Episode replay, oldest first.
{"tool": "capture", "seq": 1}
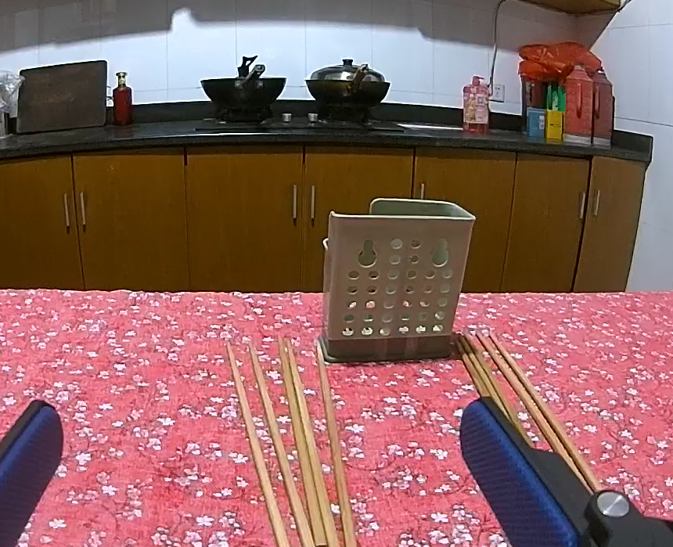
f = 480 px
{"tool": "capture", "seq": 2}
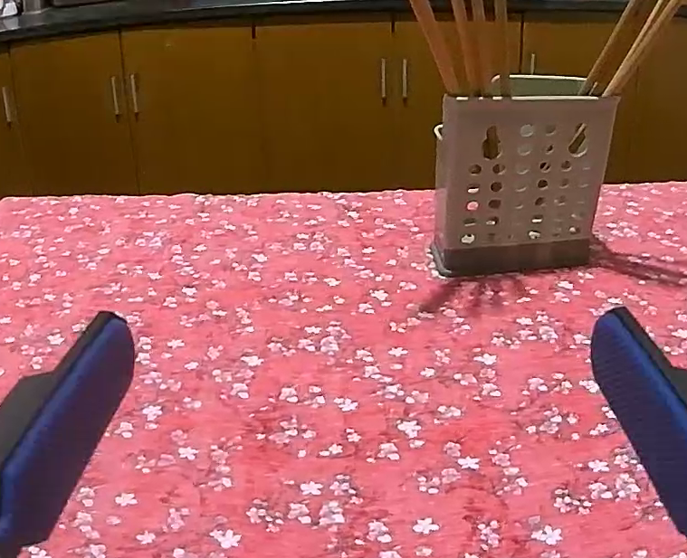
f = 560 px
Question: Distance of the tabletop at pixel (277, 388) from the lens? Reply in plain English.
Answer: In this image, the depth of the tabletop at pixel (277, 388) is roughly 1.1 ft.

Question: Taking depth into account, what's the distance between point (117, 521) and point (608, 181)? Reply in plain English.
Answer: A straight line from point (117, 521) to point (608, 181) would be 5.9 ft long.

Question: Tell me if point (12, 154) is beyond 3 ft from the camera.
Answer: Yes.

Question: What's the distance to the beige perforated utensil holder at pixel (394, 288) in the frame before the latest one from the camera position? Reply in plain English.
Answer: Looking through the camera, the beige perforated utensil holder at pixel (394, 288) in the frame before the latest one is about 1.5 ft away.

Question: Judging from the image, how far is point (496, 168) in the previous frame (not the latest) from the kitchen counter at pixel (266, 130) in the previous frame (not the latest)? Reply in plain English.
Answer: A string stretched from point (496, 168) in the previous frame (not the latest) to the kitchen counter at pixel (266, 130) in the previous frame (not the latest) would measure 2.8 ft.

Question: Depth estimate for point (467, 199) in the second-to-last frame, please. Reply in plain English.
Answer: Measured from the camera, point (467, 199) in the second-to-last frame is 5.6 ft away.

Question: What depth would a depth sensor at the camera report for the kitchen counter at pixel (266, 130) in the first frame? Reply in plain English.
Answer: The distance from the camera to the kitchen counter at pixel (266, 130) in the first frame is 5.0 ft.

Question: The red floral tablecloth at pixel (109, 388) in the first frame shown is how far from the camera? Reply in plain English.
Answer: Relative to the camera, the red floral tablecloth at pixel (109, 388) in the first frame shown sits at a depth of 1.2 ft.

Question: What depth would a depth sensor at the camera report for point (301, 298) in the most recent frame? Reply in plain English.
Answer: From the lens, point (301, 298) in the most recent frame is about 1.4 ft away.

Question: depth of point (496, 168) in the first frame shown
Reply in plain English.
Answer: The range from the camera to point (496, 168) in the first frame shown is 5.5 ft.

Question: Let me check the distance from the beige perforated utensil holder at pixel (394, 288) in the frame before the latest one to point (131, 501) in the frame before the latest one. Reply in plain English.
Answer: From the beige perforated utensil holder at pixel (394, 288) in the frame before the latest one to point (131, 501) in the frame before the latest one it is 0.9 ft.

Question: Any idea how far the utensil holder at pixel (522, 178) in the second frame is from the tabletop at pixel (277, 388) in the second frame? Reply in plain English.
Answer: The distance of the utensil holder at pixel (522, 178) in the second frame from the tabletop at pixel (277, 388) in the second frame is about 0.8 ft.

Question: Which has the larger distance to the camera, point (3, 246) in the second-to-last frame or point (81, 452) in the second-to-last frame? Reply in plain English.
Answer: Comparing point (3, 246) in the second-to-last frame with point (81, 452) in the second-to-last frame, the object at greater depth is point (3, 246) in the second-to-last frame.

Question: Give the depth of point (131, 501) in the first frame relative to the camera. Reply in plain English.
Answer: The image puts point (131, 501) in the first frame at a depth of 0.9 ft.

